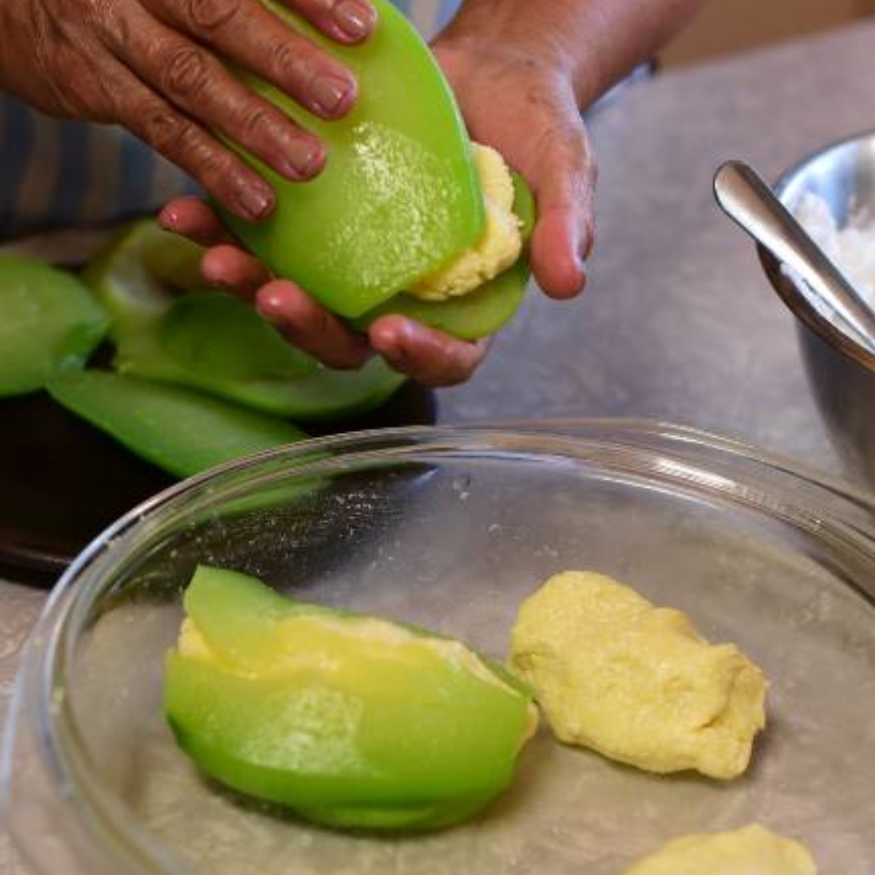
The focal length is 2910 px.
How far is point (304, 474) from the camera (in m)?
0.929
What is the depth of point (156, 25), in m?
0.922
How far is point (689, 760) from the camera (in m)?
0.849
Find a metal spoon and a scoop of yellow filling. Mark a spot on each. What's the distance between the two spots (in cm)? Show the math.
Metal spoon: pixel (805, 260), depth: about 97.0 cm
Scoop of yellow filling: pixel (637, 679), depth: about 85.2 cm
Difference in the image plane: about 14.8 cm
Depth difference = 97.0 - 85.2 = 11.8 cm
Distance = sqrt(difference in the image plane^2 + depth difference^2) = sqrt(14.8^2 + 11.8^2) = 18.9 cm
